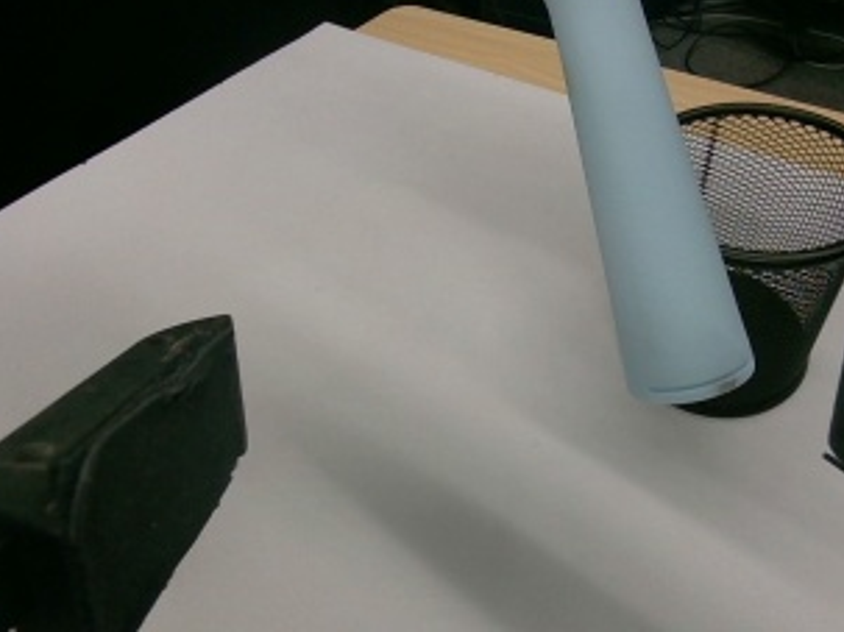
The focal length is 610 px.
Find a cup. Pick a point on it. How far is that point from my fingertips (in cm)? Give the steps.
Where the fingertips would meet: pixel (528, 332), depth ≈ 11.2 cm
Cup: pixel (800, 182), depth ≈ 24.5 cm
Ahead = object depth − fingertip depth = 24.5 − 11.2 = 13.3 cm
Right of the fingertips ≈ 12.1 cm
Down from the fingertips ≈ -5.3 cm
Distance = √(ahead² + right² + down²) = √(13.3² + 12.1² + (-5.3)²) = 18.7 cm
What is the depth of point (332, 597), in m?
0.229
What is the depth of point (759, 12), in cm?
167.3
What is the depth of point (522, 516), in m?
0.241
